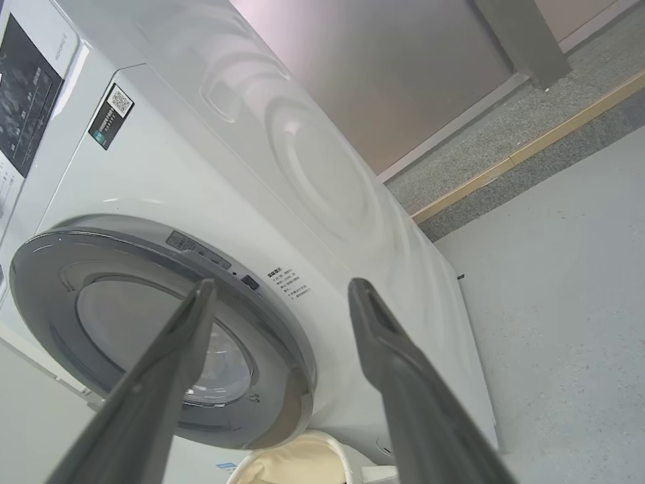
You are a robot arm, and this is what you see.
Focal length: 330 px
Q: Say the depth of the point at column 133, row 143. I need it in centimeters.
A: 31.7 cm
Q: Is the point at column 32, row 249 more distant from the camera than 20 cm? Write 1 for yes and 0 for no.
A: 1
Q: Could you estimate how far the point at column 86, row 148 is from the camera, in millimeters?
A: 333 mm
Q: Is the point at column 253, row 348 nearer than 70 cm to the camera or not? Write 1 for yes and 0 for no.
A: 1
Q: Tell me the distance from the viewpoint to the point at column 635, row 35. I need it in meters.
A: 0.897 m
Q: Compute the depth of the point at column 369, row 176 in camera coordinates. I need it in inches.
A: 27.2 in
